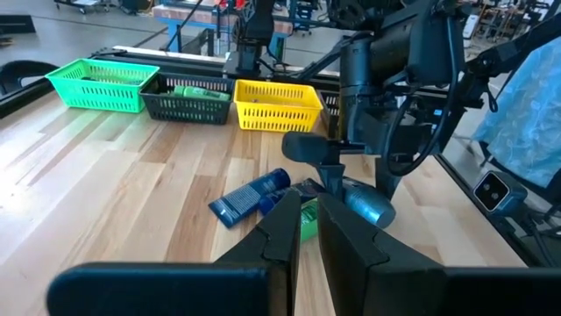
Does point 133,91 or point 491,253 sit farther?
point 133,91

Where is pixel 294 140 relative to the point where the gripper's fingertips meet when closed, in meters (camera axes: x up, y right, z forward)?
(0.042, 0.004, 0.205)

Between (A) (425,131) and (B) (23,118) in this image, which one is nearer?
(A) (425,131)

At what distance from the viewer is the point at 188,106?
1.583 ft

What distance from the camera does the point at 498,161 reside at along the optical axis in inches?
84.78

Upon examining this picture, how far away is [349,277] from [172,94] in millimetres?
566

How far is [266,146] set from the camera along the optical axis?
1.567 ft

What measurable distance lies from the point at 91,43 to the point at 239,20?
3790mm

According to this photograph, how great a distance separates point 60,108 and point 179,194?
1.055 feet

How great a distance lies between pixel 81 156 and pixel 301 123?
338mm

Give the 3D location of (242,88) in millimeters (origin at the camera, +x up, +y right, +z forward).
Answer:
(142, -79, 560)

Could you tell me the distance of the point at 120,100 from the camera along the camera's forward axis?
0.489 m

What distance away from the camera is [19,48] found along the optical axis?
3.042 meters

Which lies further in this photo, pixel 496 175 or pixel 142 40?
pixel 142 40

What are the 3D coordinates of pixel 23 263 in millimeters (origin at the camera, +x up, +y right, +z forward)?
(-93, -233, 252)

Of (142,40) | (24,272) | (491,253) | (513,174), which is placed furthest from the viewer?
(142,40)

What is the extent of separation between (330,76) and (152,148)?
0.528 metres

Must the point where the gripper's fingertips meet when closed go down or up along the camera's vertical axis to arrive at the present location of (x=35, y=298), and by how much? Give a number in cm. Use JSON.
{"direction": "down", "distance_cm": 9.4}

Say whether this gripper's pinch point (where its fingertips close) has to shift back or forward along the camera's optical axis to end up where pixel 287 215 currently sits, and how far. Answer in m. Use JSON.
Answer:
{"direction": "back", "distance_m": 0.026}

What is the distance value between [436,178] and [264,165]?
28.3 cm

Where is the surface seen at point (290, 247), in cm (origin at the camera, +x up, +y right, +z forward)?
(-2.0, 0.2, 6.5)

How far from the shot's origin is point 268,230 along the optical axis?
7.4cm

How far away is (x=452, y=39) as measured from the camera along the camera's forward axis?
251 mm

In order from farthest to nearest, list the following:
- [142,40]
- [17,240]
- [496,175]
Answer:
[142,40] → [496,175] → [17,240]

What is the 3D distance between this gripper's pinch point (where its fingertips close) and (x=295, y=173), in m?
0.314

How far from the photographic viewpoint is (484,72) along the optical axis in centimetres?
72.4

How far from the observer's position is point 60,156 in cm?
38.3
